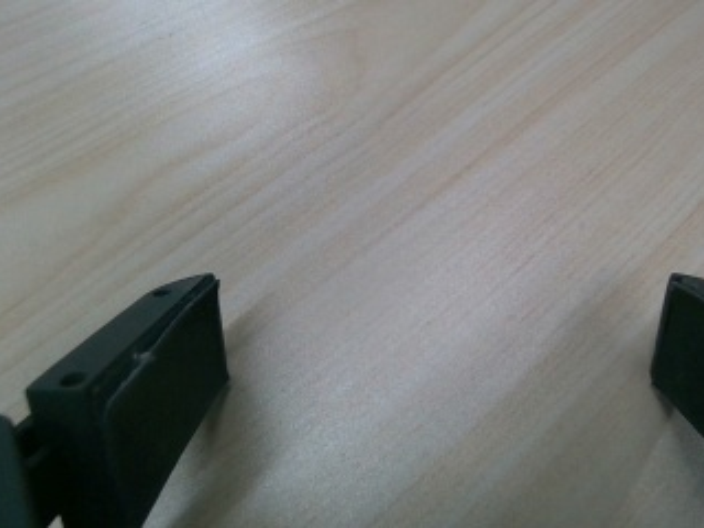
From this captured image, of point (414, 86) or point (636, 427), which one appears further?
point (414, 86)

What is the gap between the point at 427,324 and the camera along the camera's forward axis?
0.343 feet

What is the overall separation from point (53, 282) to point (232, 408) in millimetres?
54

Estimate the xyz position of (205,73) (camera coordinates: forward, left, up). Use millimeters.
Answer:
(146, 43, 57)

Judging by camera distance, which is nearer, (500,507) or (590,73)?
(500,507)

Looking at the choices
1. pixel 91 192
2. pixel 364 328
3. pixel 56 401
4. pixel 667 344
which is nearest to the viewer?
pixel 56 401

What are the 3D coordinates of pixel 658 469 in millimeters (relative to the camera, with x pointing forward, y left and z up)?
(86, -59, -39)

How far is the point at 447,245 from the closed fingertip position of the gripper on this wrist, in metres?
0.013

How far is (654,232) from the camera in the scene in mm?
110

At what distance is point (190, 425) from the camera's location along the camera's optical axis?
0.078 m

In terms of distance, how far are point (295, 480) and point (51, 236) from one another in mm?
85

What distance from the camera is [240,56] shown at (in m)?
0.149

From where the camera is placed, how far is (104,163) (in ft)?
0.434

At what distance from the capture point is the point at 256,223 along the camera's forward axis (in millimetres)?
120

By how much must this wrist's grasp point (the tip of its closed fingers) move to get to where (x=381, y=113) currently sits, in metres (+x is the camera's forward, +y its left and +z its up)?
(0.022, 0.010, 0.050)

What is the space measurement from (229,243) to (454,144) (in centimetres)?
6.4

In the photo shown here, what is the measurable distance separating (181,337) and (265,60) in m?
0.103

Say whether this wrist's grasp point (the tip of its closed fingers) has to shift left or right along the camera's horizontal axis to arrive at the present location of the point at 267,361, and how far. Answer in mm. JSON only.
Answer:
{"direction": "left", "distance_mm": 36}

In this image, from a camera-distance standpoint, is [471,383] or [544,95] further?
[544,95]

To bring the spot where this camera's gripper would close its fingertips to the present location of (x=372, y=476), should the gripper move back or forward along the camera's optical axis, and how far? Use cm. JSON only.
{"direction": "back", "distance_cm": 2.1}

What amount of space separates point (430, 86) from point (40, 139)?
0.360 feet

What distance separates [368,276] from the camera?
0.111 meters

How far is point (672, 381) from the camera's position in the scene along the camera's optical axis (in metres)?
0.083

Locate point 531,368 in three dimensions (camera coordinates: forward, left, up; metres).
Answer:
(0.098, -0.038, -0.022)

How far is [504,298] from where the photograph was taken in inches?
4.17

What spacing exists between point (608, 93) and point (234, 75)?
0.360ft

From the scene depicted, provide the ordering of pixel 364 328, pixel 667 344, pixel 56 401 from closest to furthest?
pixel 56 401, pixel 667 344, pixel 364 328
